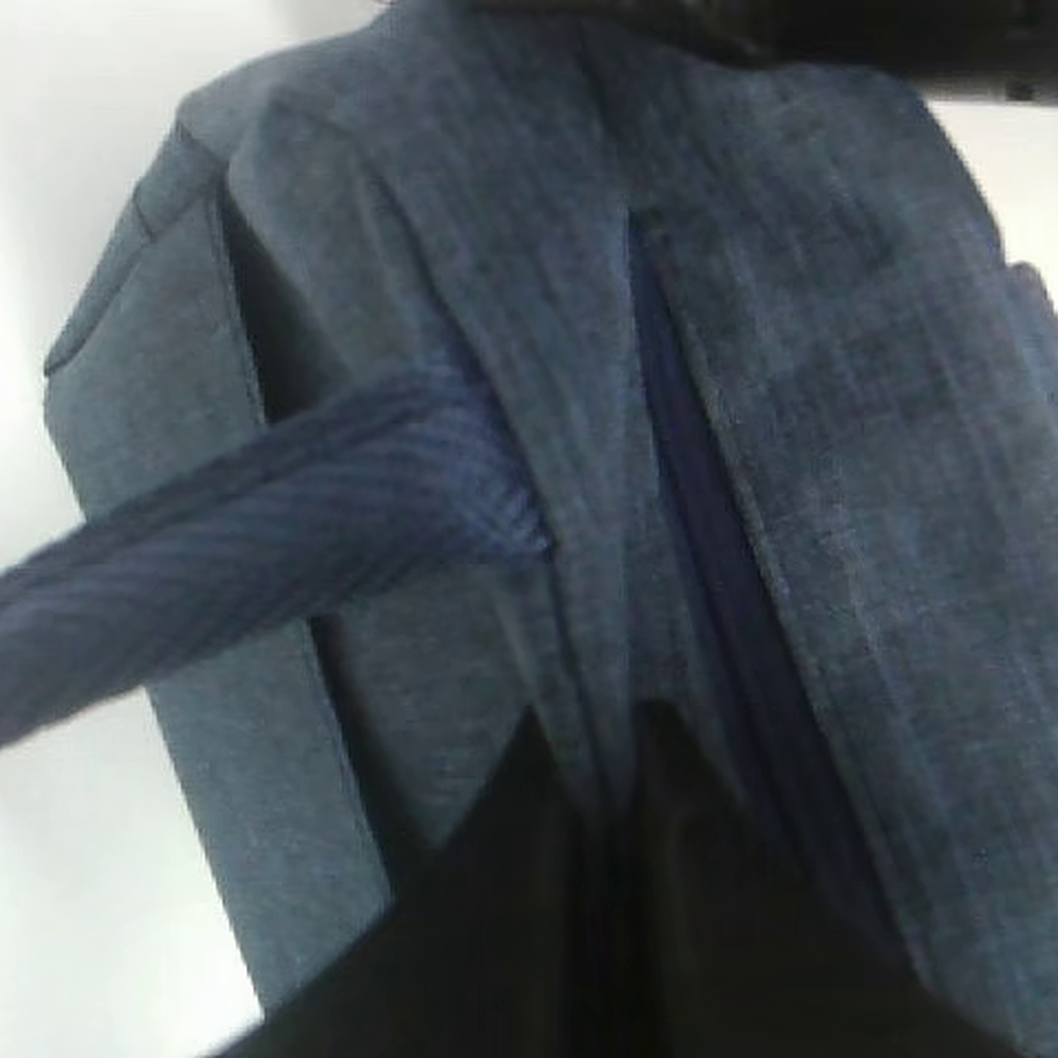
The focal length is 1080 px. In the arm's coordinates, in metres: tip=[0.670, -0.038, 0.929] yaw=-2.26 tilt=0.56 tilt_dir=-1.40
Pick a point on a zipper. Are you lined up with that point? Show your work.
Zipper: pixel (704, 554)
Spot straight below the gripper: (355, 649)
Error right in the image ≈ 0.004 m
Error up in the image ≈ 0.024 m
Image right, in the arm's axes = (cos(yaw), sin(yaw)) = (cos(-2.26), sin(-2.26)) = (-0.636, -0.772)
Image up, in the arm's axes = (-sin(yaw), cos(yaw)) = (0.772, -0.636)
Move = error right × image right + error up × image up = 0.004 × (-0.636, -0.772) + 0.024 × (0.772, -0.636) = (0.016, -0.018) m
Goal = tip + move = (0.670, -0.038) + (0.016, -0.018) = (0.686, -0.056) m
Distance to move = √(0.016² + (-0.018)²) = 0.024 m
Lined up (within 0.02 m)? 0.024 ≥ 0.02, so no
